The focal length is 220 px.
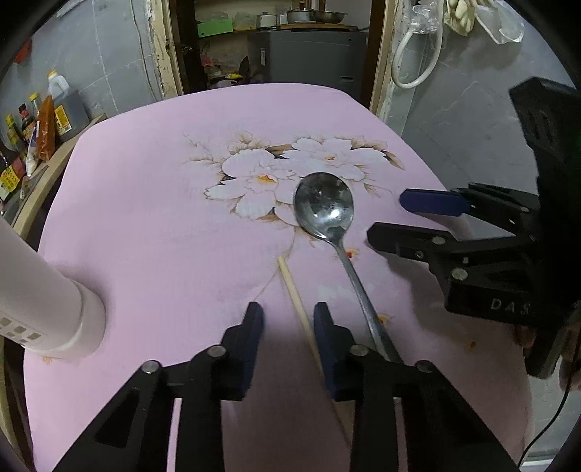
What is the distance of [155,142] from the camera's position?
0.223 metres

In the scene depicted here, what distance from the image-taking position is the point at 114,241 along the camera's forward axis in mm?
150

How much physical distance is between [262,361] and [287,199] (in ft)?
0.378

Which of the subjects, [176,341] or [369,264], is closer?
[176,341]

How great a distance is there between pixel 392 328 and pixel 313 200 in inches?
3.59

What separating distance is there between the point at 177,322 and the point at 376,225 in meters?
0.133

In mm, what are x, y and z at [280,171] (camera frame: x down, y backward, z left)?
(-71, -188, 5)

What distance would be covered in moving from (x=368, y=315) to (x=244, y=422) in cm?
8.9

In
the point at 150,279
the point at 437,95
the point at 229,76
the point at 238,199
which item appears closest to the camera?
the point at 150,279

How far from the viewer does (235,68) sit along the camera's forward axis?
4.182 ft

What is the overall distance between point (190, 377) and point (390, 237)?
0.122 m

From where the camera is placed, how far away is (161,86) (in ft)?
1.421

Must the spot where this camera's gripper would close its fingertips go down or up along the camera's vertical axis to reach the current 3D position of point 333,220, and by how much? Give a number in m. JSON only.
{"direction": "up", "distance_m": 0.055}

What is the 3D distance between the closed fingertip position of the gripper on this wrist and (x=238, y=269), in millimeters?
39

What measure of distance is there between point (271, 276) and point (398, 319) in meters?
0.081

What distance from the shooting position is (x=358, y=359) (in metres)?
0.073

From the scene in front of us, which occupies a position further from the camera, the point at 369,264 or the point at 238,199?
the point at 238,199

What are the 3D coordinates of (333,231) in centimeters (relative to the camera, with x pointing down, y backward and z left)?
(-1.3, -14.1, -3.0)

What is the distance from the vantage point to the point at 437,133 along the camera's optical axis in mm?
558

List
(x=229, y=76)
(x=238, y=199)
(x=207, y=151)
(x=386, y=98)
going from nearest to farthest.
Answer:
(x=238, y=199) → (x=207, y=151) → (x=386, y=98) → (x=229, y=76)

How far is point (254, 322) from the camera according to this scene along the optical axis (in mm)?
102

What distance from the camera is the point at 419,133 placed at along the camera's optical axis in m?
0.639

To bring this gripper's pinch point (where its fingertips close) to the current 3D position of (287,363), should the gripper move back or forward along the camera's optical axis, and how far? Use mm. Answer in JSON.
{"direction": "back", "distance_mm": 25}

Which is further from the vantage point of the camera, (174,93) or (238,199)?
(174,93)

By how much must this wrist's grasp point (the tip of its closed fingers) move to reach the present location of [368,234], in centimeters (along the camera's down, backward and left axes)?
(-4.6, -0.1, -5.1)

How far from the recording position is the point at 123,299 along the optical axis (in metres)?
0.125

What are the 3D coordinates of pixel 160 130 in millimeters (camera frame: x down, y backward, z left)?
(-166, -235, 172)
